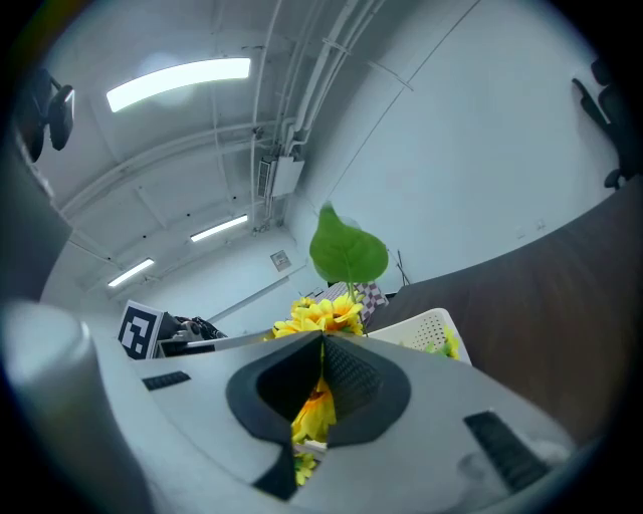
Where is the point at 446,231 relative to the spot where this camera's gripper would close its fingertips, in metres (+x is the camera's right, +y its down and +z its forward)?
(1.313, -0.293, 1.238)

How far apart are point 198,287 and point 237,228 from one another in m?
1.870

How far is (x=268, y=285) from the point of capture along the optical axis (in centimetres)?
394.5

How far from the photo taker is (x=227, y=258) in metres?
3.704

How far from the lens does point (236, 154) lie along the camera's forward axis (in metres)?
2.045

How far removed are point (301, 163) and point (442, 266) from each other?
2615 millimetres

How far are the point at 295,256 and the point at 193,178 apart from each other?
10.530 feet

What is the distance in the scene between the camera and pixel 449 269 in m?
1.471

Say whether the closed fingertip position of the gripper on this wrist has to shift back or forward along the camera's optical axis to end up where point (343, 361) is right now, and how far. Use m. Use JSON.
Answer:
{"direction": "back", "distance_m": 0.028}

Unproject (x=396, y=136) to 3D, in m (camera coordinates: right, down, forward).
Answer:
(0.775, -1.262, 1.285)

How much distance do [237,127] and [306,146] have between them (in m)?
1.213

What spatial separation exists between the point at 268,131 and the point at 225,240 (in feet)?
9.552

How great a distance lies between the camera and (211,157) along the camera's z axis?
67.91 inches

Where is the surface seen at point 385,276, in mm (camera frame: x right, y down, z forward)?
(1002, 369, 2351)

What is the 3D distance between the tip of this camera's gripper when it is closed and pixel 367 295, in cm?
157.7

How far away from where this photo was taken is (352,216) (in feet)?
7.766

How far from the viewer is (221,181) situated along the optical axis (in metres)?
2.321

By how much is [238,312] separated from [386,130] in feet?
15.078

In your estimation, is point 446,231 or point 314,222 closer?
point 446,231

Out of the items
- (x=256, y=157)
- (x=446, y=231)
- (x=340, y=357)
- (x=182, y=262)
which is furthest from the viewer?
(x=182, y=262)

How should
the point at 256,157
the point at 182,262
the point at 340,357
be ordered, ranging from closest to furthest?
the point at 340,357, the point at 256,157, the point at 182,262

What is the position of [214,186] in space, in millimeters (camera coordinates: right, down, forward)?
(-2021, -1257, 2313)

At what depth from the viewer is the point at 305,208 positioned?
328.7 centimetres

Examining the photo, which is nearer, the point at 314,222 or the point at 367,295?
the point at 367,295

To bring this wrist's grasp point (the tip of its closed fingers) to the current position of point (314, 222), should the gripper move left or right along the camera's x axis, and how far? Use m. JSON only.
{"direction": "left", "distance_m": 0.184}

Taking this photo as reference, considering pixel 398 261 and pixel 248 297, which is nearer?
pixel 398 261

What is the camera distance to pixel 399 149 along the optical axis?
133.9cm
